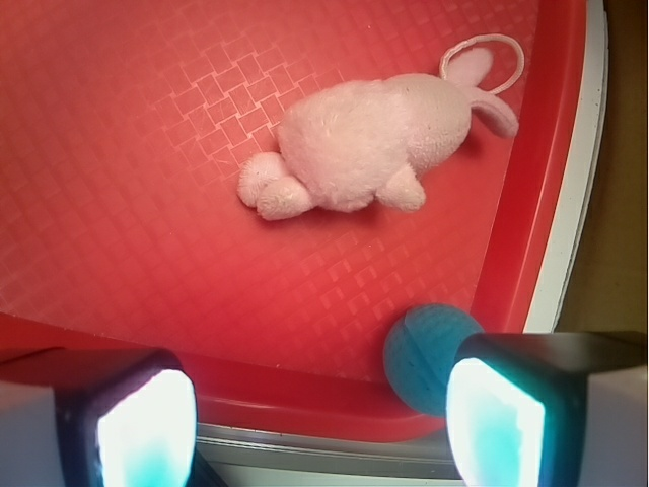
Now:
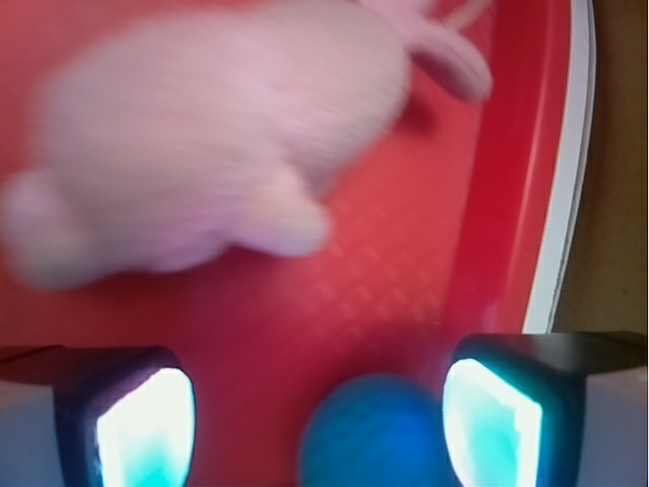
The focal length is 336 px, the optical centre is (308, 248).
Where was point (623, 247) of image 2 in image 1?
[617, 250]
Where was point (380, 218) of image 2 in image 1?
[442, 208]
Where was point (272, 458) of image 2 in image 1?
[358, 360]
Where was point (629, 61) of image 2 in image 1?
[628, 115]
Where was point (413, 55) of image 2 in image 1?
[472, 110]
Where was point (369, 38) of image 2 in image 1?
[452, 102]
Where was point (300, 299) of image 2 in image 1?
[388, 254]
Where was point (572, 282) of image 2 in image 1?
[578, 275]
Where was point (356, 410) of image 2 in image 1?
[423, 317]
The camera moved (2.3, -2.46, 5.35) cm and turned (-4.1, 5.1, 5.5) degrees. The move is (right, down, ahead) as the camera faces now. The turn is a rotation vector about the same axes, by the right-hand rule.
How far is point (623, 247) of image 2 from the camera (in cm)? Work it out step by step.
Match in image 1: (617, 250)
Lens distortion: too large to triangulate
Depth by eye ≈ 11.5 cm
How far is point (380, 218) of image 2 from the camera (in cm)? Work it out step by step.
Match in image 1: (442, 208)
Lens distortion: small
With the camera's turn undone = (442, 208) rotated by (4.1, -5.1, -5.5) degrees = (404, 174)
Shift in y = 174 - 218 = -44 px
Pixels from centre = 174 - 248 = -74 px
Depth = (focal length * move down - pixels from centre * move ahead) / shift = (336 * (-2.46) - (-74) * 5.35) / (-44) = (-826.56 - (-395.9)) / (-44) = -430.66 / (-44) = 9.8 cm
